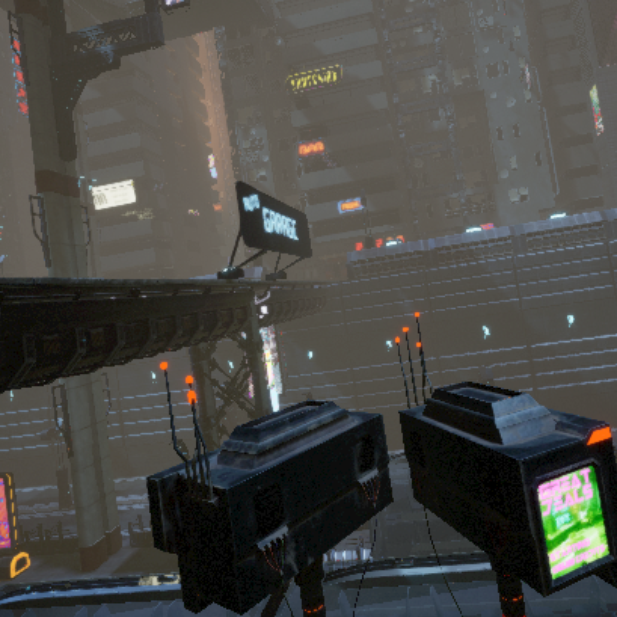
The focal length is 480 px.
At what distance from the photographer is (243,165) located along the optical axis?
4711cm

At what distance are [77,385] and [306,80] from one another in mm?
32387

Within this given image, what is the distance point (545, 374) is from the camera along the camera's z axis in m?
30.5

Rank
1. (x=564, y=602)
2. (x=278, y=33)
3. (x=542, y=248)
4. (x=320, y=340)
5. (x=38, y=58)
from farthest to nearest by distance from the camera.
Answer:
(x=278, y=33) > (x=320, y=340) > (x=542, y=248) > (x=38, y=58) > (x=564, y=602)

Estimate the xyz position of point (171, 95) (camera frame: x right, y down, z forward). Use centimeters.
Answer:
(-1628, -2601, 5887)

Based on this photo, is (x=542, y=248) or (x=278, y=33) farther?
(x=278, y=33)

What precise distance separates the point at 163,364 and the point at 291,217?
15.1m

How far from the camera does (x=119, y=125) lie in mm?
52162

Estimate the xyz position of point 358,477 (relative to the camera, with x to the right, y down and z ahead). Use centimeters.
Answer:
(69, 215, 641)

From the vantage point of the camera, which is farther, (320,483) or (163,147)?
(163,147)

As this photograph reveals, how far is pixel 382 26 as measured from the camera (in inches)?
1671

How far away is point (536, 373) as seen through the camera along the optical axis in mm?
30857

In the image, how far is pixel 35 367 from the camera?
10909 mm

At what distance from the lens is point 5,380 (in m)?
9.97

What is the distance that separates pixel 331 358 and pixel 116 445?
58.2 ft

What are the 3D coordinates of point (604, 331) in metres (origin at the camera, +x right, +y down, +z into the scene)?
(19.33, 1.42, 29.54)

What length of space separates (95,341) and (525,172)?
40.8 m

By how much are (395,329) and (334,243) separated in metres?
15.8

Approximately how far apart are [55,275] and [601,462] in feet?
83.2

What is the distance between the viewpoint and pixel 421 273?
32301 millimetres

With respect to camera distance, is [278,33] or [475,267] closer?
[475,267]

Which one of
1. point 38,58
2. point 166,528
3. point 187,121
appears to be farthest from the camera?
point 187,121

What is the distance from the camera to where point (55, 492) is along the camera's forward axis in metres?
39.0
